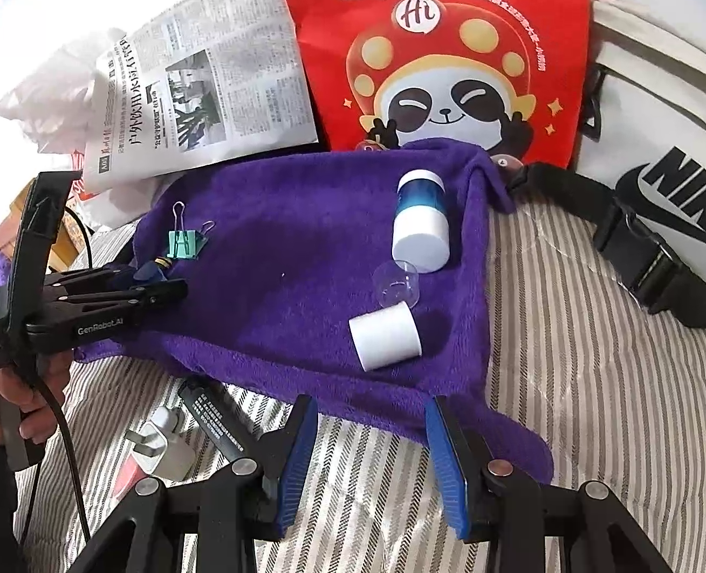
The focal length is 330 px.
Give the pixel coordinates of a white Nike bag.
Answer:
[689, 180]

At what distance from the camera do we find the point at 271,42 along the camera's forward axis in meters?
0.226

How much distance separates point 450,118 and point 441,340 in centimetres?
18.0

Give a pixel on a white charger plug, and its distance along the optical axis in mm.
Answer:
[163,441], 149 mm

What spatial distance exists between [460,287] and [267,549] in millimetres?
173

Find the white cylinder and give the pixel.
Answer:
(385, 335)

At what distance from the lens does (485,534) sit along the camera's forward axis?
0.056 m

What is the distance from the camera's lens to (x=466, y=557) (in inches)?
4.15

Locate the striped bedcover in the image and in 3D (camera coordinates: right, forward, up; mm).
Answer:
[608,412], at (137, 130, -64)

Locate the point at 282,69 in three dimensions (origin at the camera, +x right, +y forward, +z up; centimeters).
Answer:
(-6.4, 24.4, 19.3)

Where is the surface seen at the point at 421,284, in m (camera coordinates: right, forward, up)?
(0.043, 0.208, 0.001)

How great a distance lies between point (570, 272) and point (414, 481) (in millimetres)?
171

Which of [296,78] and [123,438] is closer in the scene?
[123,438]

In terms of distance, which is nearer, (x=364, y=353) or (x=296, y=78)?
(x=364, y=353)

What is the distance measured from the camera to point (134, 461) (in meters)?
0.159

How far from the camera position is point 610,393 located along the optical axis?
0.446ft

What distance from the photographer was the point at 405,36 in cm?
19.7

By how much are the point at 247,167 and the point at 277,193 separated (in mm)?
47

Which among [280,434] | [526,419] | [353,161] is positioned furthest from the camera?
[353,161]

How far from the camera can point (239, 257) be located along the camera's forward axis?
0.874 feet

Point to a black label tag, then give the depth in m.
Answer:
(214, 420), 0.168 m

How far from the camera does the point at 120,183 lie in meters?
0.282
